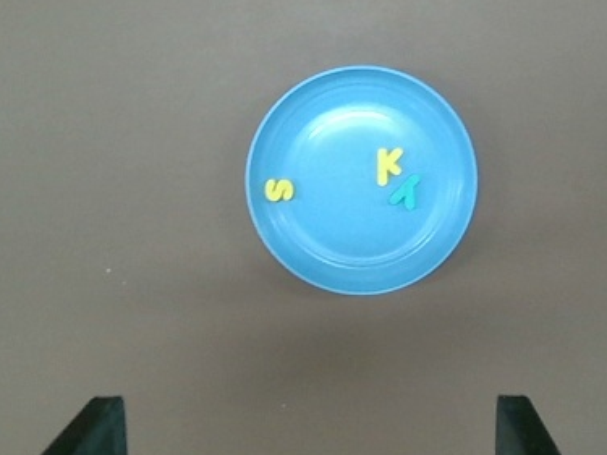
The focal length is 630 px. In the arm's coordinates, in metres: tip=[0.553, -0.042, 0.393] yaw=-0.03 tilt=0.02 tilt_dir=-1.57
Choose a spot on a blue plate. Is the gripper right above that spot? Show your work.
Blue plate: pixel (360, 214)
Going straight down, the gripper lands at: (341, 192)
Offset right in the image ≈ 0.017 m
Offset up in the image ≈ -0.021 m
Image right, in the arm's axes = (cos(yaw), sin(yaw)) = (cos(-0.03), sin(-0.03)) = (1.000, -0.030)
Image up, in the arm's axes = (-sin(yaw), cos(yaw)) = (0.030, 1.000)
Move = offset right × image right + offset up × image up = 0.017 × (1.000, -0.030) + (-0.021) × (0.030, 1.000) = (0.016, -0.022) m
New position = tip + move = (0.553, -0.042) + (0.016, -0.022) = (0.569, -0.064) m
Distance to move = √(0.016² + (-0.022)²) = 0.027 m
Lined up (within 0.02 m)? 0.027 ≥ 0.02, so no
